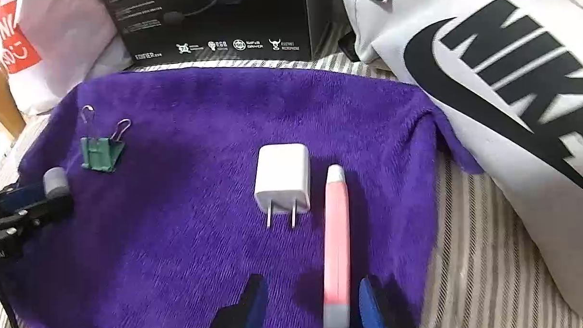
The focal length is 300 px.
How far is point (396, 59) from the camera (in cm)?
15.7
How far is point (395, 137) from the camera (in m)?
0.156
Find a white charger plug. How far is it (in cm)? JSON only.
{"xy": [282, 183], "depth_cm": 14.2}
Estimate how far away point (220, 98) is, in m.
0.190
